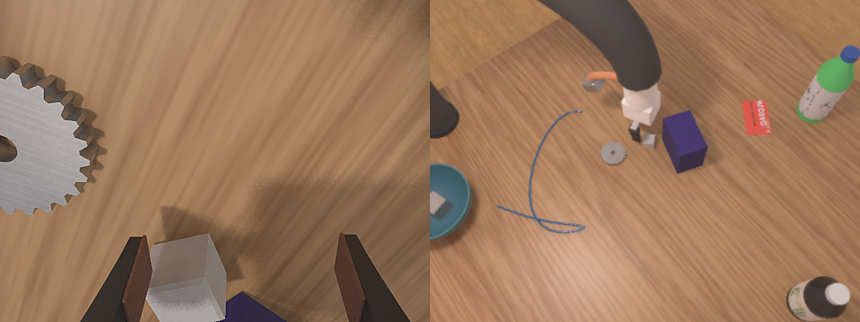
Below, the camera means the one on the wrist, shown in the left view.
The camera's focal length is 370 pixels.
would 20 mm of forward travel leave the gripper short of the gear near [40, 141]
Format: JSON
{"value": false}
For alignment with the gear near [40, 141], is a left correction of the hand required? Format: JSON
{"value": true}
